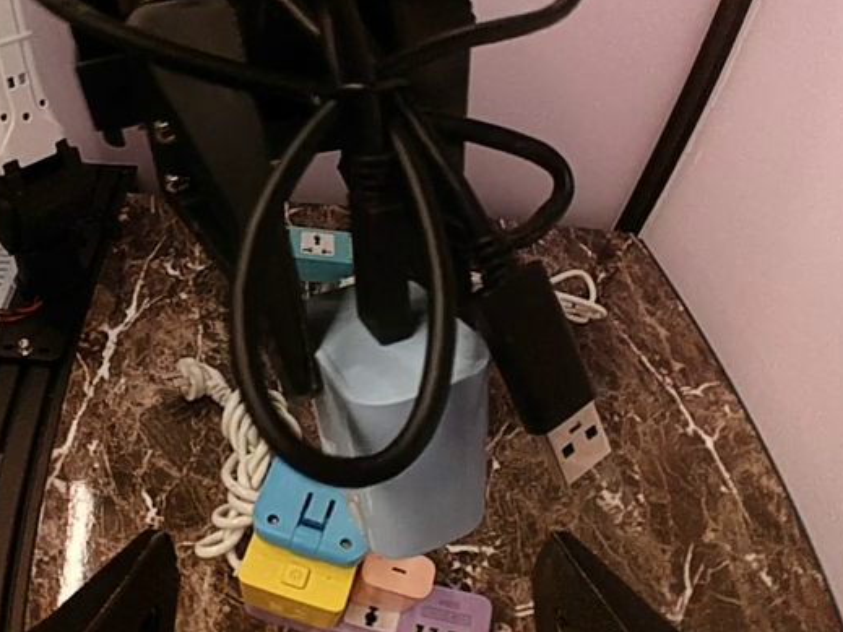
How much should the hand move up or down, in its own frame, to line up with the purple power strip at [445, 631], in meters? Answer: It's 0.243 meters down.
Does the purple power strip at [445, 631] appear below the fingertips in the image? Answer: Yes.
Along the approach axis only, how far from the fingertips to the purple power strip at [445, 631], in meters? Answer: Looks like 0.117 meters.
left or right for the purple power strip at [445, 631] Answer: The purple power strip at [445, 631]? right.
